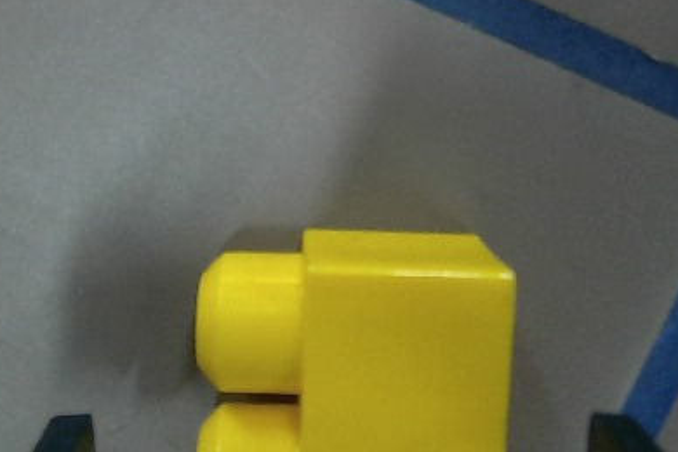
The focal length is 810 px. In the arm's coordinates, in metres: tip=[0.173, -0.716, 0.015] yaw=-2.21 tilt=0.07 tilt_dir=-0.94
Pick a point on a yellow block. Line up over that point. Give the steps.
Yellow block: at (378, 325)
Going straight down, the gripper lands at: (347, 426)
Offset right in the image ≈ 0.004 m
Offset up in the image ≈ 0.024 m
Image right, in the arm's axes = (cos(yaw), sin(yaw)) = (cos(-2.21), sin(-2.21)) = (-0.597, -0.803)
Image up, in the arm's axes = (-sin(yaw), cos(yaw)) = (0.803, -0.597)
Move = offset right × image right + offset up × image up = 0.004 × (-0.597, -0.803) + 0.024 × (0.803, -0.597) = (0.017, -0.018) m
Goal = tip + move = (0.173, -0.716) + (0.017, -0.018) = (0.190, -0.734) m
Distance to move = √(0.017² + (-0.018)²) = 0.025 m
Already lined up (within 0.02 m)? 0.025 ≥ 0.02, so no
